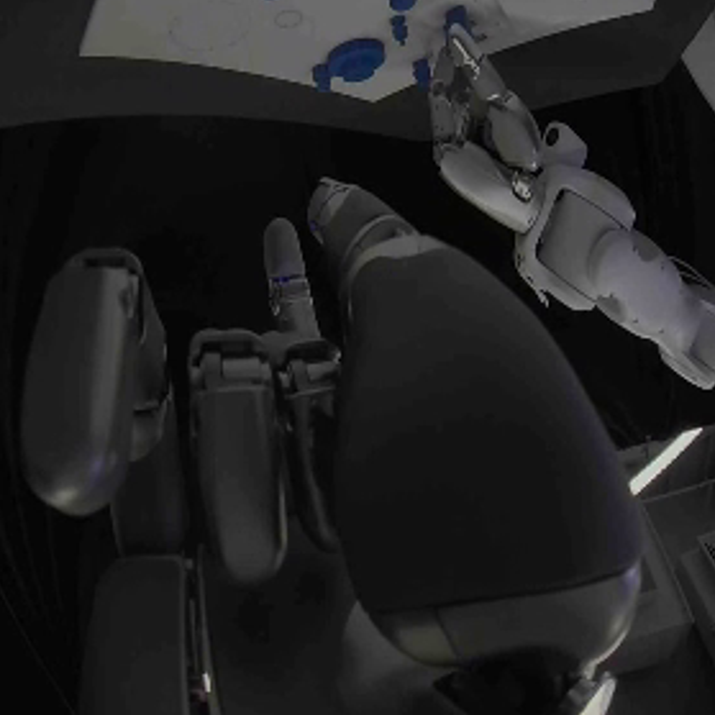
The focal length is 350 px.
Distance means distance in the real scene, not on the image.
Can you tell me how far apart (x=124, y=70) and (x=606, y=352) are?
131.7 centimetres

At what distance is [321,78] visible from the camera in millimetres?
305

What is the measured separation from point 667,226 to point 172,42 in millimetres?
1495

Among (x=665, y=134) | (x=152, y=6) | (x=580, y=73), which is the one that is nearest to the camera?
(x=152, y=6)

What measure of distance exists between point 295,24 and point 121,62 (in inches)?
5.92

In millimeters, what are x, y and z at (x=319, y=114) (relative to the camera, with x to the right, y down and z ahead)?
(-59, -282, 446)

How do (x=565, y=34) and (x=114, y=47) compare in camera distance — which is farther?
(x=565, y=34)

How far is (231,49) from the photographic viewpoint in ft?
0.77

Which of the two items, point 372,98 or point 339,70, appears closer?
point 339,70

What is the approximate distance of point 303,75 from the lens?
1.037ft

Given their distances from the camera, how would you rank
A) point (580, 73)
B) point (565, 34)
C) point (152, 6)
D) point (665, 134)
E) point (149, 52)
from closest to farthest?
1. point (152, 6)
2. point (149, 52)
3. point (565, 34)
4. point (580, 73)
5. point (665, 134)

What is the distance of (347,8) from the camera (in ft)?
0.70

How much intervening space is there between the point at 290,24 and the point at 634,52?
484 mm

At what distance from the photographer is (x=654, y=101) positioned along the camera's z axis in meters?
0.79

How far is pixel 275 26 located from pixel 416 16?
4.91 inches

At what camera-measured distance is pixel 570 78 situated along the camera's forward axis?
1.380 ft

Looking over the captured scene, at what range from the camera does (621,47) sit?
29.8cm

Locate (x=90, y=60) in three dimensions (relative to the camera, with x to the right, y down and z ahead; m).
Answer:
(-0.215, -0.176, 0.179)

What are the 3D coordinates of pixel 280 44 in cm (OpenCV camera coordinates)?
(-7.2, -21.9, 24.8)

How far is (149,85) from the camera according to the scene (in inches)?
9.67

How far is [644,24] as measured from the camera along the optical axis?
9.16 inches

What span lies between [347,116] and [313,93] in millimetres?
124
